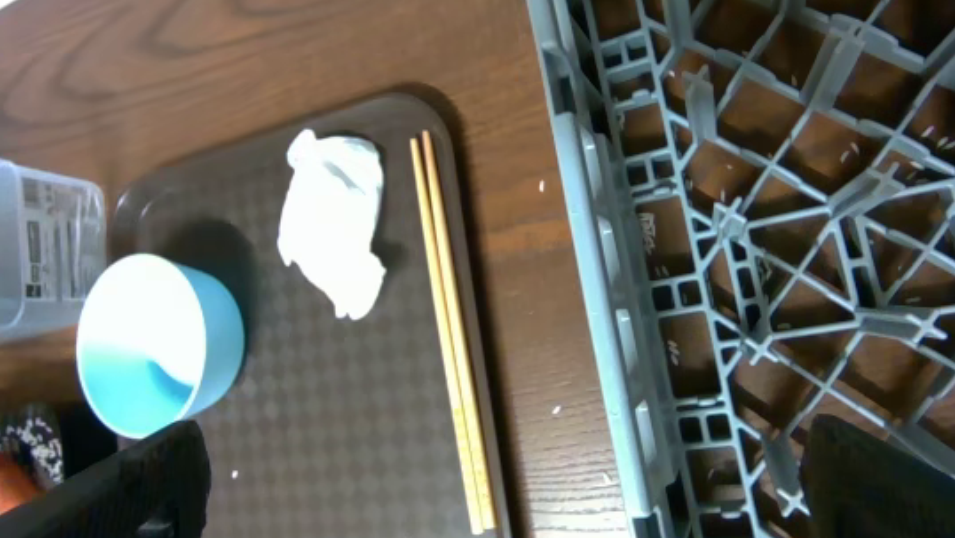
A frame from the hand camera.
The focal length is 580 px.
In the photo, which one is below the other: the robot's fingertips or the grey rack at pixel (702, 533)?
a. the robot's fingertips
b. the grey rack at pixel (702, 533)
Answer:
b
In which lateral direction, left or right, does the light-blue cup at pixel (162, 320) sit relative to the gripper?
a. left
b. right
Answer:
a
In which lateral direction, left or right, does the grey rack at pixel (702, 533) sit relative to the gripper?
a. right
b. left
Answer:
a
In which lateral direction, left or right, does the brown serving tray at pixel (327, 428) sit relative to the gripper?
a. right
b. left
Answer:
b
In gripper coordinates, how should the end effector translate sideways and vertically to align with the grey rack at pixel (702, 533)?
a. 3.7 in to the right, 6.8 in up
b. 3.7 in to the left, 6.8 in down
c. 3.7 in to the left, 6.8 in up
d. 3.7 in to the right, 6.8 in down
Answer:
d
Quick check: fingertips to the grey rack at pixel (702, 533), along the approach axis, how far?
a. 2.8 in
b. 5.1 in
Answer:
b
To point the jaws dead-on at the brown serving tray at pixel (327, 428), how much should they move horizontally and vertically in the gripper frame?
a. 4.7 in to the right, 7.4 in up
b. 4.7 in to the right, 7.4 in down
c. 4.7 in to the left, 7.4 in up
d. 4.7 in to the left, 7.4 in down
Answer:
d
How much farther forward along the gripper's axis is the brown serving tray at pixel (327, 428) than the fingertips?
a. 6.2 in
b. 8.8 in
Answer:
b
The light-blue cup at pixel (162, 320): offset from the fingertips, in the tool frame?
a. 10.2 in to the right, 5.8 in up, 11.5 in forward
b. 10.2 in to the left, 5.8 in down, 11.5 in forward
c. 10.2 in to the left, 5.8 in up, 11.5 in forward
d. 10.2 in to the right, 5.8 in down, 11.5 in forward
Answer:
b
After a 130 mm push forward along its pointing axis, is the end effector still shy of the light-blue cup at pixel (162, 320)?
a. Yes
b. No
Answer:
a
